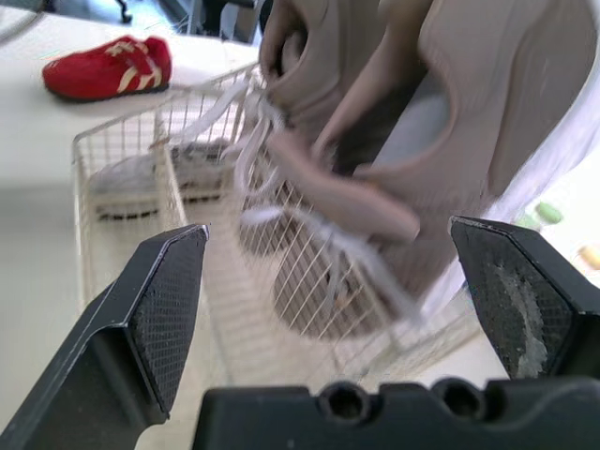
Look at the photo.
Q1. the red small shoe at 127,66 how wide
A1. 6.7 cm

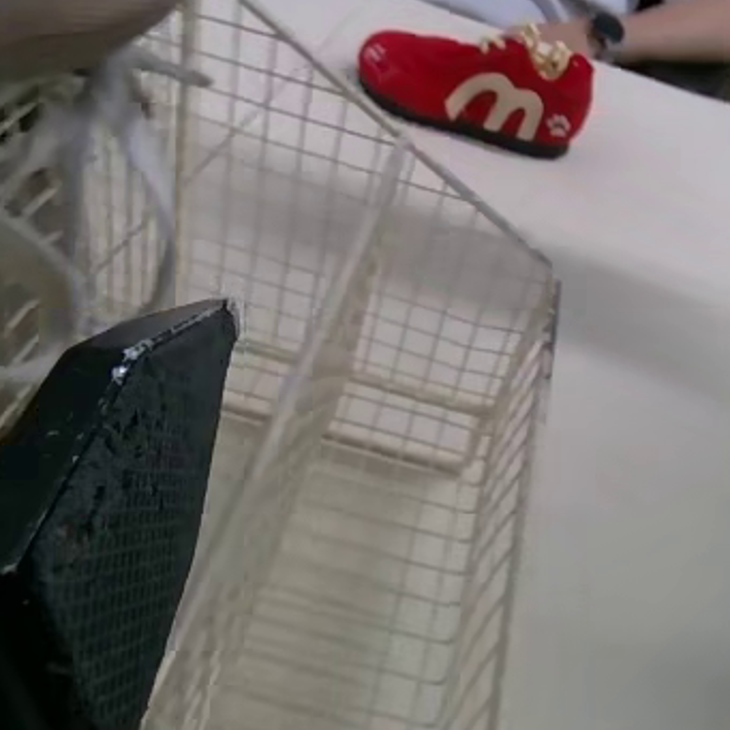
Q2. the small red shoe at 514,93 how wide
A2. 6.4 cm

